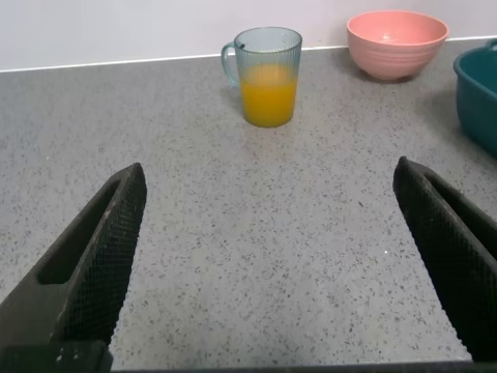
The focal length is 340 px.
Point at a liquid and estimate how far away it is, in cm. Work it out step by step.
Position in the image: (268, 82)
Opposite edges: (242, 95), (294, 95)
Size in the image = 294 - 242 = 52 px
True size ≈ 6.8 cm
Distance = focal length * true size / size in the image = 340 * 6.8 / 52 = 44.5 cm
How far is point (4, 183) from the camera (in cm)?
40.9
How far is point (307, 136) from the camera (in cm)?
44.5
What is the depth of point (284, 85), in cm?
41.8
